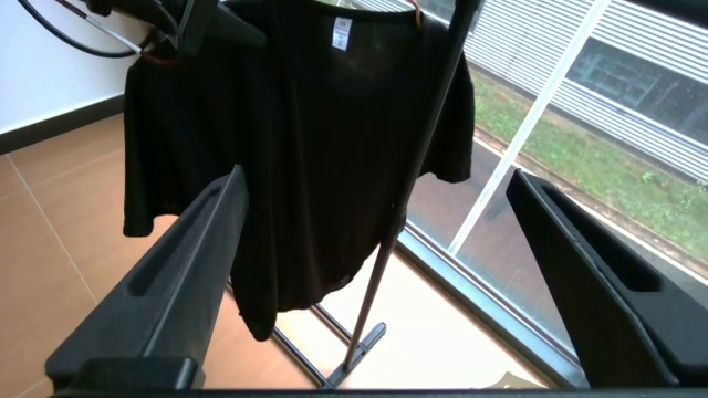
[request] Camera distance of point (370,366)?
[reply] approx. 114.2 centimetres
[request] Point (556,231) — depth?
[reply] approx. 10.6 centimetres
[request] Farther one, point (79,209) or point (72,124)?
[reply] point (72,124)
